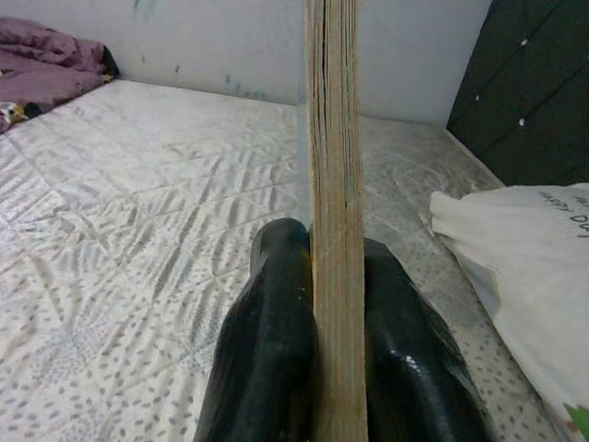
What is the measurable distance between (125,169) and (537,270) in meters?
0.783

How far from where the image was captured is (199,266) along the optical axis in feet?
1.911

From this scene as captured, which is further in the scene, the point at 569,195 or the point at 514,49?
the point at 514,49

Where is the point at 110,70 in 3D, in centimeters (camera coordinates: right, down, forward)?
(-66.1, -53.0, 131.6)

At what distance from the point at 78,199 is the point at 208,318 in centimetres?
38.4

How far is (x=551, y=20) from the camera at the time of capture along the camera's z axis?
3.072 ft

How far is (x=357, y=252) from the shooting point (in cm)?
6.7

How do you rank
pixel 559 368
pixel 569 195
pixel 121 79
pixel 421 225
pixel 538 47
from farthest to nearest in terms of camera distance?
1. pixel 121 79
2. pixel 538 47
3. pixel 421 225
4. pixel 569 195
5. pixel 559 368

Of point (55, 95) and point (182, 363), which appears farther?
point (55, 95)

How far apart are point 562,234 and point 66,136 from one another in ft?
3.402

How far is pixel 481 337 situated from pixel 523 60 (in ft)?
2.779

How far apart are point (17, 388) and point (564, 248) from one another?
690mm

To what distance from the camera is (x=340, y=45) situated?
0.244ft

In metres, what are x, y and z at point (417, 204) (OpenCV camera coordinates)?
(0.281, -0.036, 0.879)

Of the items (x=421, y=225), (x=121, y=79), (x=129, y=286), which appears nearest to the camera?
(x=129, y=286)

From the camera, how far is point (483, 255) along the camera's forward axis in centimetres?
60.1

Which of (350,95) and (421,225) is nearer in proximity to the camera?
(350,95)

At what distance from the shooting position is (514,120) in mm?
1034

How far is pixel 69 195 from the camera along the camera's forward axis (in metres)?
0.699

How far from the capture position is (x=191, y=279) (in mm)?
556

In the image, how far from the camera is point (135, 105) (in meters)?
1.161

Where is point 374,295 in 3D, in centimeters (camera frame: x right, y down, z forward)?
(1.4, 1.3, 6.7)

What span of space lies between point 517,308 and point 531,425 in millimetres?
140
